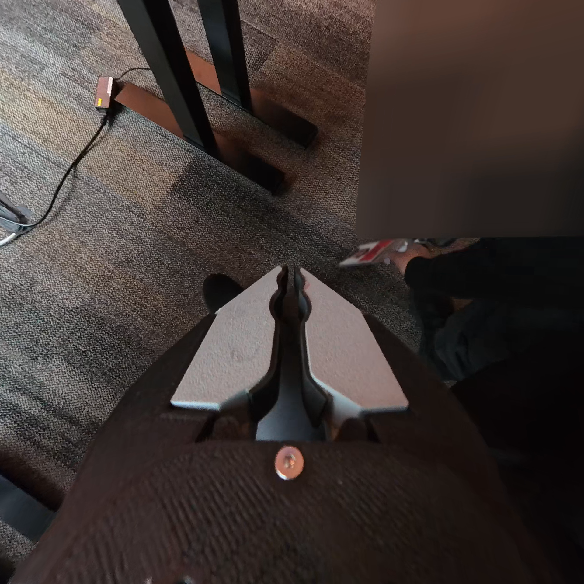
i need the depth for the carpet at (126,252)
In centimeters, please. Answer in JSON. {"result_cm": 70.1}
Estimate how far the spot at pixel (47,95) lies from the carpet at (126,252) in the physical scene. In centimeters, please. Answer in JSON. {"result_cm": 57.1}
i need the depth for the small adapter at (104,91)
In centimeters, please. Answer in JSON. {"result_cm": 73.9}
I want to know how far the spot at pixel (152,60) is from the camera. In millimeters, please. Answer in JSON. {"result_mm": 514}
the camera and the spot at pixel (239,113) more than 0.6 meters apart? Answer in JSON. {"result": true}
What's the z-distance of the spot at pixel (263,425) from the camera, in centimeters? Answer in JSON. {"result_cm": 34.0}
